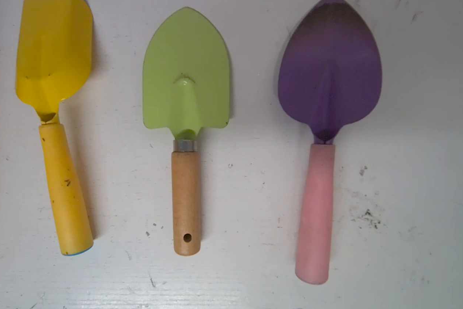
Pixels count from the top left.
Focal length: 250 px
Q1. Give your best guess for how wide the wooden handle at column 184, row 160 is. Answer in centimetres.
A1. Approx. 2.2 cm.

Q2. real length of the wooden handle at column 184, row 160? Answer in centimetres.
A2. Approx. 7.8 cm.

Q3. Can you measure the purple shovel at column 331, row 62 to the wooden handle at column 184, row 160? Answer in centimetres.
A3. Approx. 12.9 cm.

